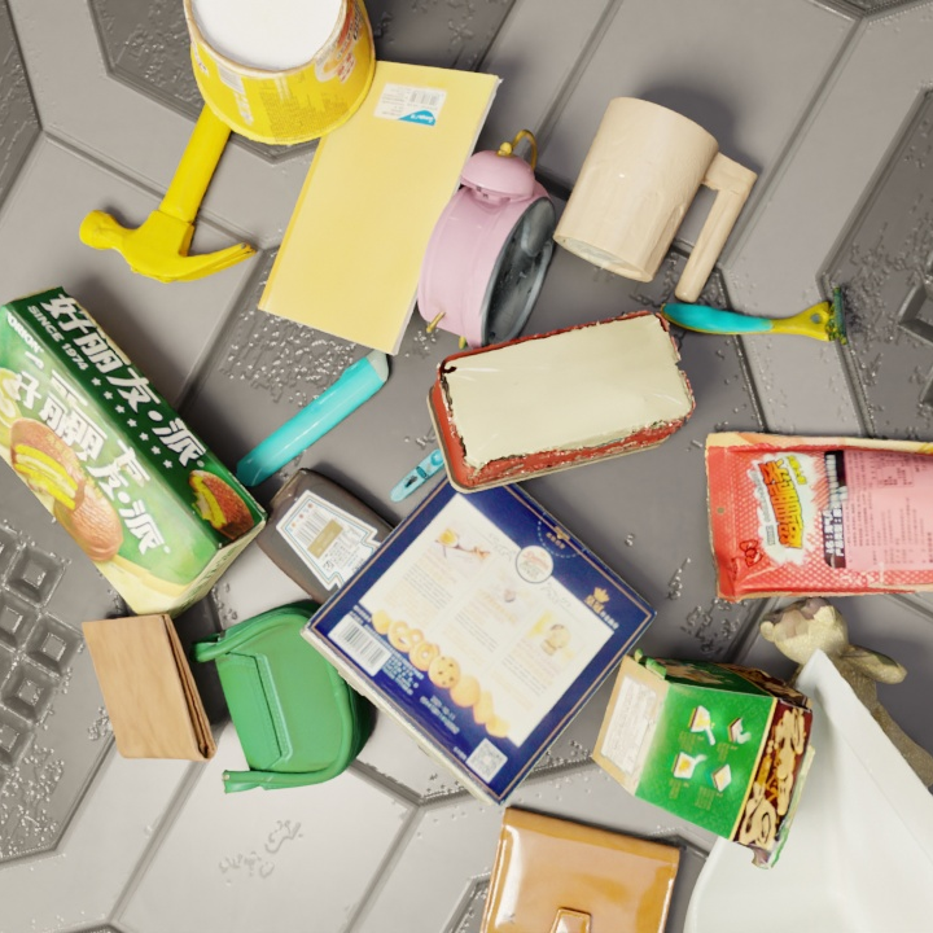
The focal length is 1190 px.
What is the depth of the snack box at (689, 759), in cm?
80.3
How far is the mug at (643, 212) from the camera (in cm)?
84.8
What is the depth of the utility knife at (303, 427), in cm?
90.7
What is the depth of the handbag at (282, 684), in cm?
88.0
